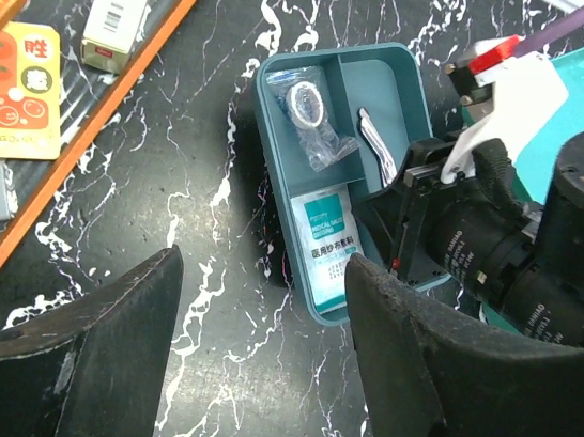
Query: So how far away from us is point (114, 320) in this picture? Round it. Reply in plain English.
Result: From the viewpoint of this photo, point (114, 320) is 9 cm away.
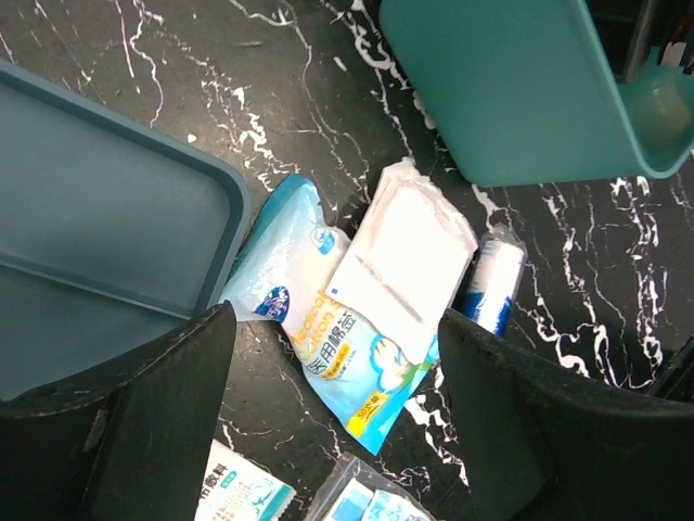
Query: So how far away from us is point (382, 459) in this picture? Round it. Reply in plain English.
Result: From the viewpoint of this photo, point (382, 459) is 30 cm away.
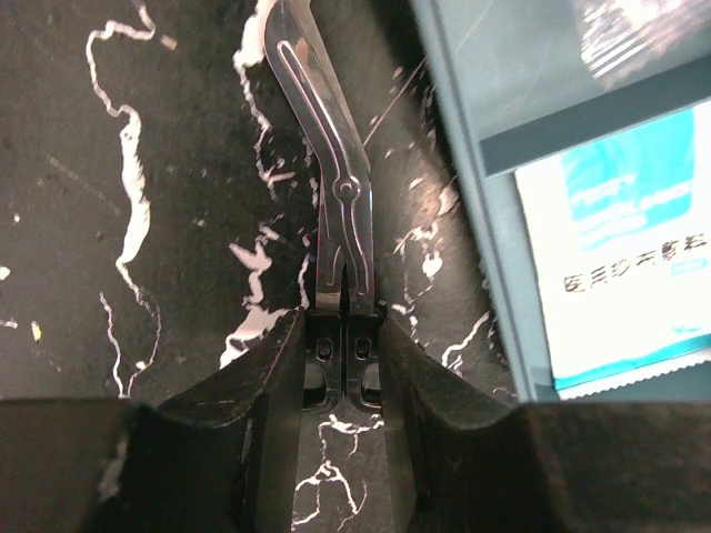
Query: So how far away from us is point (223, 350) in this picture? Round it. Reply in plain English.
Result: From the viewpoint of this photo, point (223, 350) is 16 cm away.
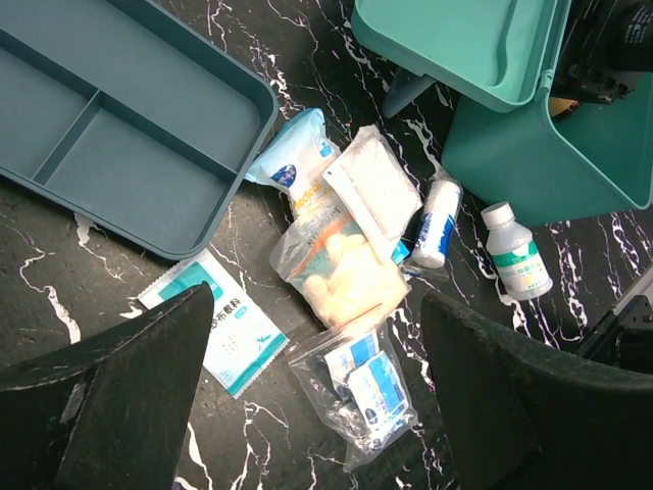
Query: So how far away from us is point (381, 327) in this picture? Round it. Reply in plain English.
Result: From the viewpoint of this photo, point (381, 327) is 34 cm away.
